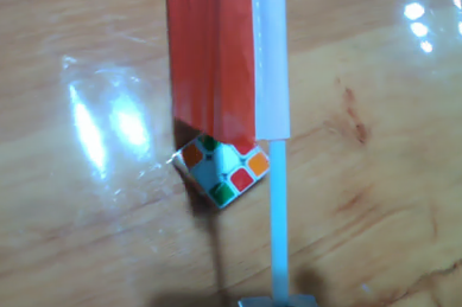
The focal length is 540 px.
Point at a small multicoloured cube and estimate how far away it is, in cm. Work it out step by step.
Location: (227, 167)
Endpoints: (199, 136), (248, 187)
Size in the image = √((248 - 199)² + (187 - 136)²) = 71 px
True size ≈ 5.4 cm
Distance = focal length × true size / size in the image = 540 × 5.4 / 71 = 41.1 cm
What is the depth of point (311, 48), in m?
0.470
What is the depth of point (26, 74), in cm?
44.6
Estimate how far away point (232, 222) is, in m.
0.461
